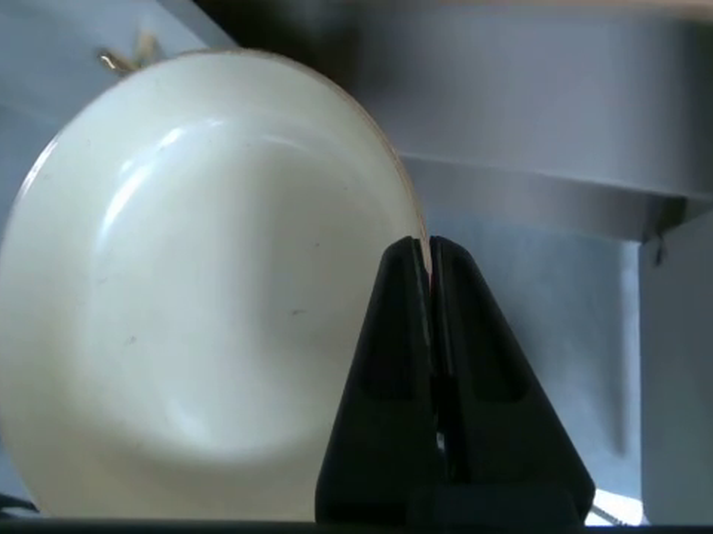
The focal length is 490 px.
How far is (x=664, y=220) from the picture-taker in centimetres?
64.9

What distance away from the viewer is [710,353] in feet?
1.393

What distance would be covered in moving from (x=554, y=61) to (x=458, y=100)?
0.344 ft

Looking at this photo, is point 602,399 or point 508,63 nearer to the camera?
point 508,63

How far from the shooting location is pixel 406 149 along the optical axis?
52.5cm

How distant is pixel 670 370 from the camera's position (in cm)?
53.2

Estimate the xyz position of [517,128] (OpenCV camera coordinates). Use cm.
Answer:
(16.7, -14.3, 49.0)

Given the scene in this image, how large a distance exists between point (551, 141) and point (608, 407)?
0.558m

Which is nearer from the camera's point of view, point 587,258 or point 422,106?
point 422,106

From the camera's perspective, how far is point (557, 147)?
1.564 ft

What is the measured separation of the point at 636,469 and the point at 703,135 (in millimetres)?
613

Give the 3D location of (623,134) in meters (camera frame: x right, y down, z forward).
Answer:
(0.264, -0.132, 0.460)

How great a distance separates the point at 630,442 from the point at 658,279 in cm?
35.9

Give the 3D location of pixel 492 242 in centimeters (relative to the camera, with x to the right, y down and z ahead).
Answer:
(25.7, -4.6, 89.8)

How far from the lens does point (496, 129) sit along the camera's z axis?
496 mm

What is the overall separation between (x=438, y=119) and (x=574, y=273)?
0.482m

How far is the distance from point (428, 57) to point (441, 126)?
0.269ft

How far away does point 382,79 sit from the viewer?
1.767ft

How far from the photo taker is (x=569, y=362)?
84.0cm

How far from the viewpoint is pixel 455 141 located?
1.664 ft
